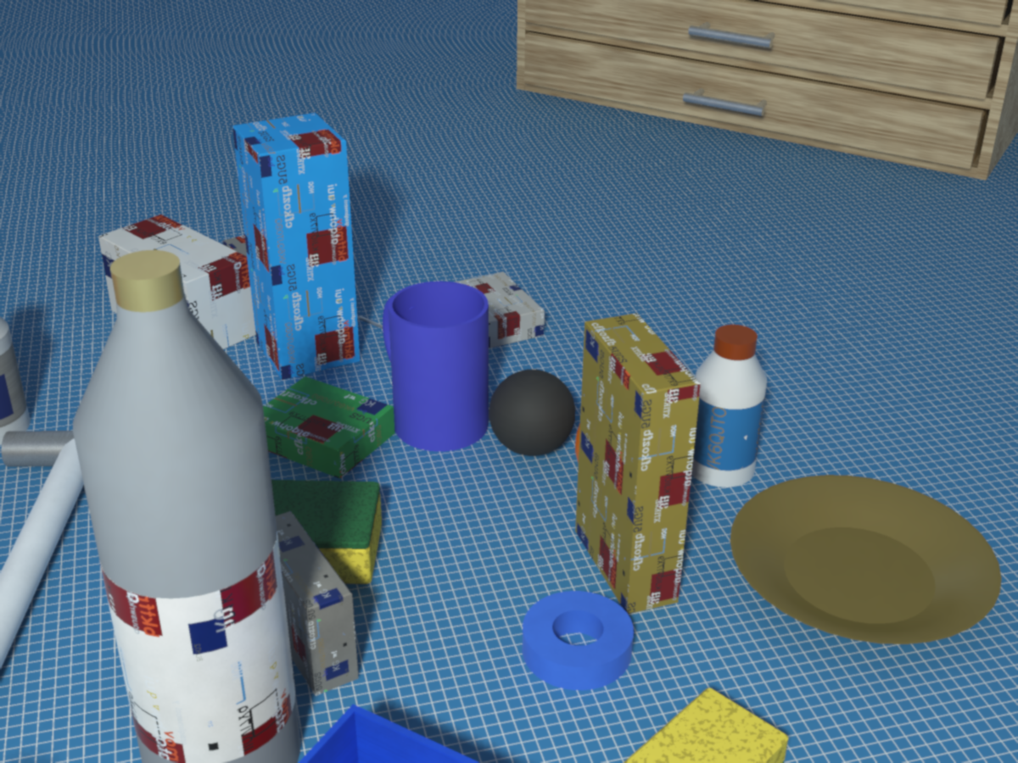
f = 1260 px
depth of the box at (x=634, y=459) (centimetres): 76.4
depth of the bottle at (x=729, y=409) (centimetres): 90.9
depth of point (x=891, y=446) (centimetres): 99.3
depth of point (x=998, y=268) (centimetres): 126.2
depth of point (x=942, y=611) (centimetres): 81.6
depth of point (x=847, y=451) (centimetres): 98.6
